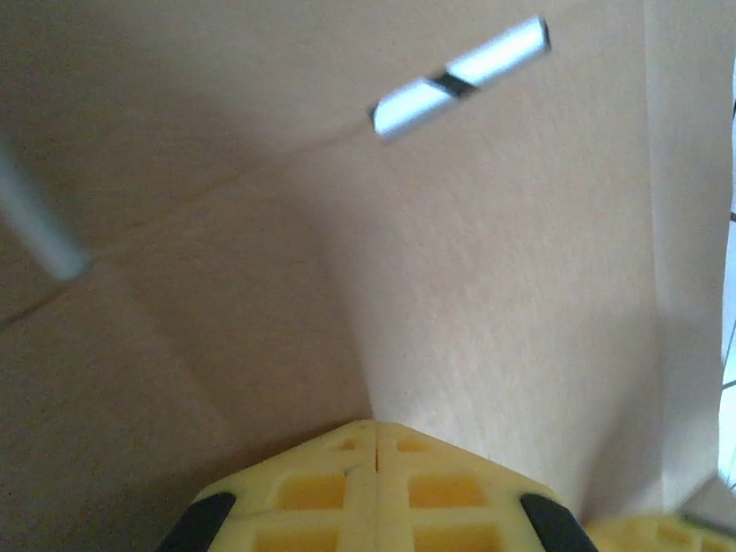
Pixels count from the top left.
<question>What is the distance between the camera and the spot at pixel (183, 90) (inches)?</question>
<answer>around 2.5 in</answer>
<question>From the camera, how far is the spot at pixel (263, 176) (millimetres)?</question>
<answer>around 73 mm</answer>
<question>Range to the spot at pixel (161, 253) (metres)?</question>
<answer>around 0.065 m</answer>
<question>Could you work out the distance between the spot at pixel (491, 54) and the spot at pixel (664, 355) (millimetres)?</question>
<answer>around 172 mm</answer>
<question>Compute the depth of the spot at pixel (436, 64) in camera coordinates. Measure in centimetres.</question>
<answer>around 9.0 cm</answer>
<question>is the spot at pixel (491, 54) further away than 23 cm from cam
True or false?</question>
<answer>false</answer>
